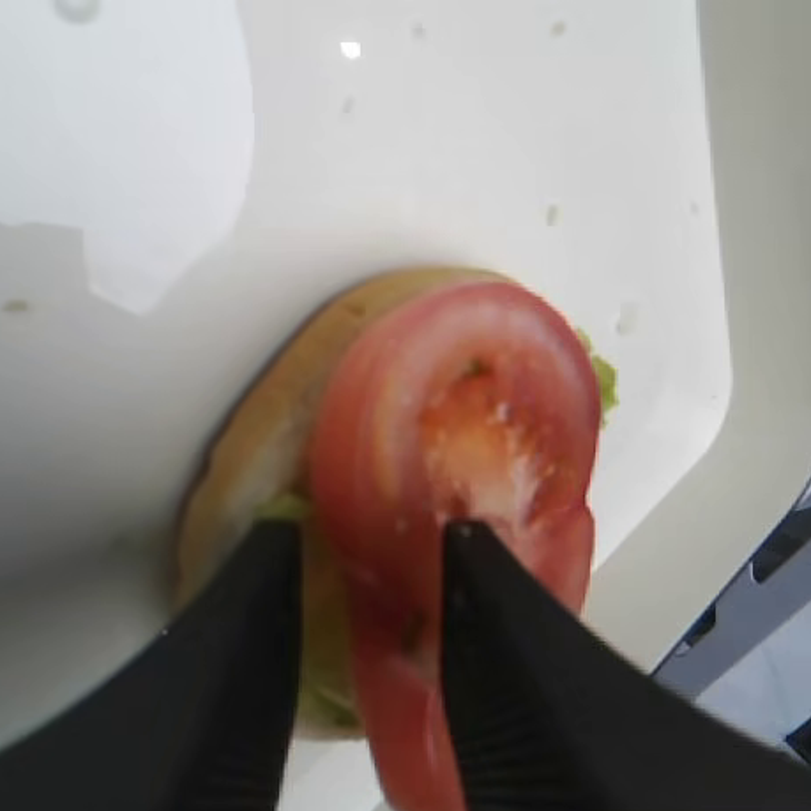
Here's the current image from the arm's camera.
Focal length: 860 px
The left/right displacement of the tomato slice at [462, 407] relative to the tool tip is 1.3 cm right.
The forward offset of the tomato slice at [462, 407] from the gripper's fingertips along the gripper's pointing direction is 1.6 cm.
